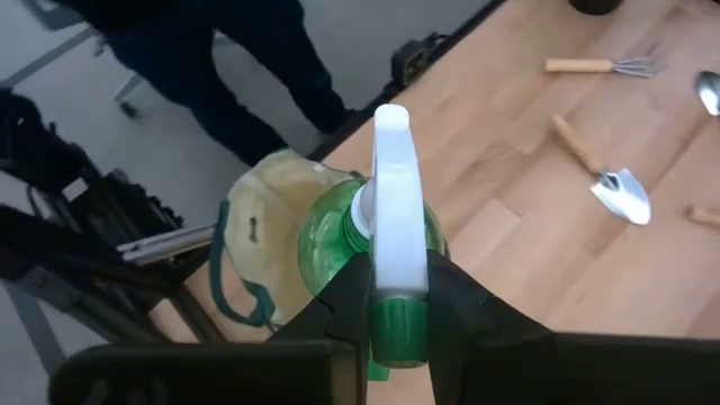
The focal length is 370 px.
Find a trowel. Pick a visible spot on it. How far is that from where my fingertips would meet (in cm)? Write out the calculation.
Where the fingertips would meet: at (391, 267), depth ≈ 10.9 cm
Trowel: at (619, 190), depth ≈ 44.7 cm
Ahead = object depth − fingertip depth = 44.7 − 10.9 = 33.8 cm
Right of the fingertips ≈ 31.5 cm
Down from the fingertips ≈ -3.6 cm
Straight-line distance = √(ahead² + right² + down²) = √(33.8² + 31.5² + (-3.6)²) = 46.3 cm
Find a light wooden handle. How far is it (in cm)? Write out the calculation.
Position in the image: (576, 145)
Opposite edges: (552, 116), (599, 172)
Span in pixels = √((599 − 552)² + (172 − 116)²) = 73 px
Actual span ≈ 9.2 cm
Distance = focal length × actual span / span in pixels = 370 × 9.2 / 73 = 46.6 cm
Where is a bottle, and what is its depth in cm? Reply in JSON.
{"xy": [378, 217], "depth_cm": 10.2}
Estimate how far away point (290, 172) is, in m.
0.367
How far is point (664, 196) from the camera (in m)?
0.450
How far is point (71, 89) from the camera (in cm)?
166.5
